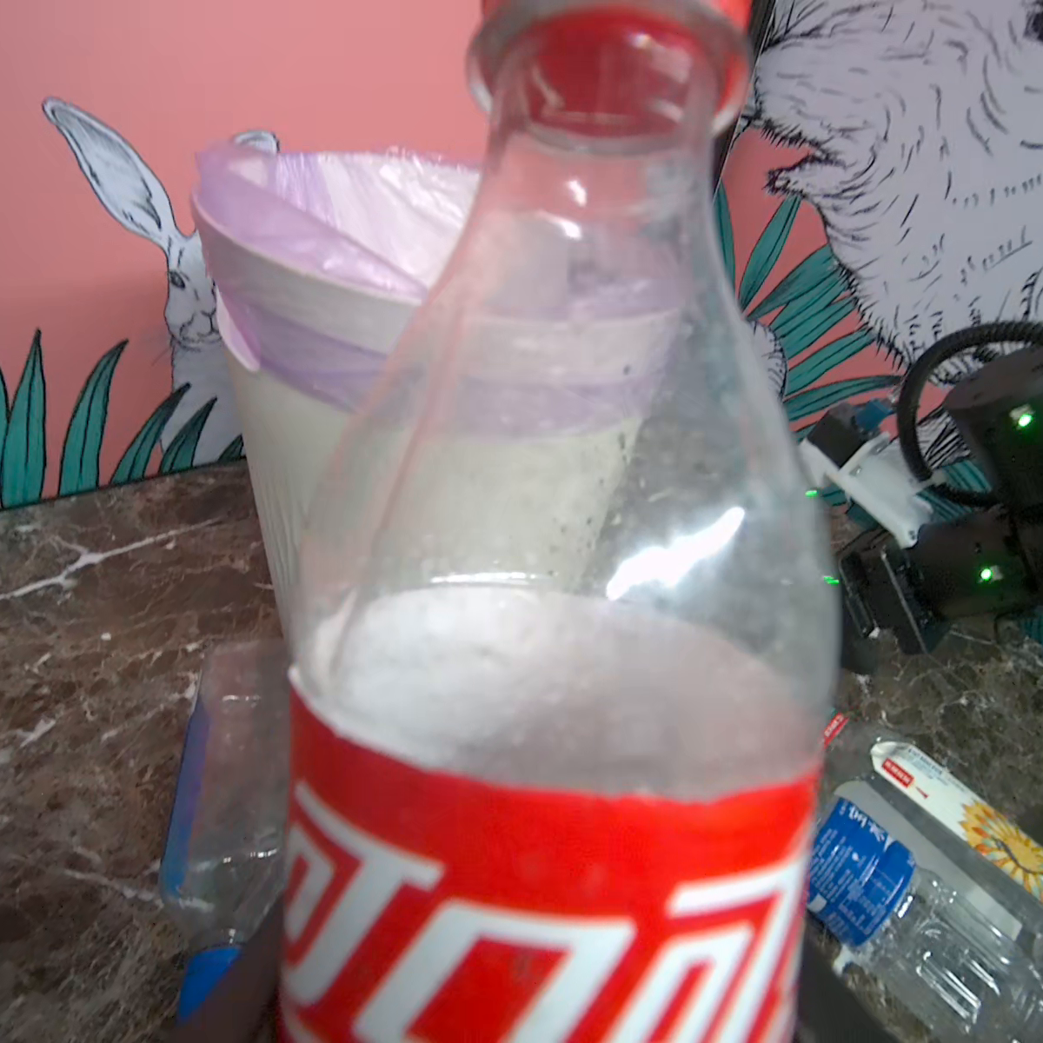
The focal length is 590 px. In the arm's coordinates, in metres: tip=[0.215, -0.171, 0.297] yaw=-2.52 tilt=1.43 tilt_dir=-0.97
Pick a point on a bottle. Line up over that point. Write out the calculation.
Bottle: pixel (200, 878)
Where the gripper would land: below the picture
Gap right in the picture ≈ -0.132 m
Gap up in the picture ≈ 0.107 m
Picture right, in the arm's axes = (cos(yaw), sin(yaw)) = (cos(-2.52), sin(-2.52)) = (-0.813, -0.582)
Picture up, in the arm's axes = (-sin(yaw), cos(yaw)) = (0.582, -0.813)
Move = gap right × picture right + gap up × picture up = -0.132 × (-0.813, -0.582) + 0.107 × (0.582, -0.813) = (0.170, -0.010) m
Goal = tip + move = (0.215, -0.171) + (0.170, -0.010) = (0.385, -0.181) m
Distance to move = √(0.170² + (-0.010)²) = 0.170 m
Already lined up (within 0.02 m)? 0.170 ≥ 0.02, so no
